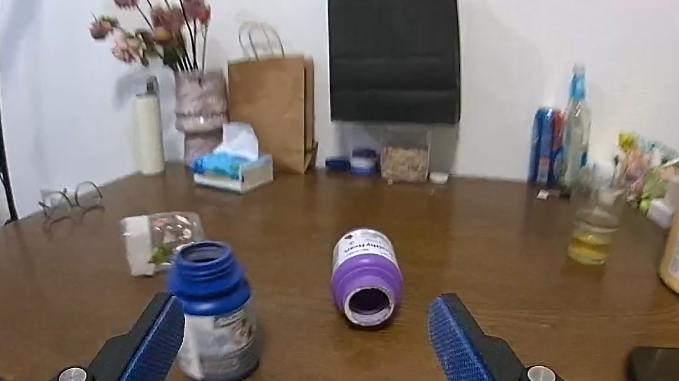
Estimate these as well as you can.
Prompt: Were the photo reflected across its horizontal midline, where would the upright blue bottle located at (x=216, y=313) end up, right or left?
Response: Left.

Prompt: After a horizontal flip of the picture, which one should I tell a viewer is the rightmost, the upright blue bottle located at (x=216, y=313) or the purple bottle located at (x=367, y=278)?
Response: The upright blue bottle.

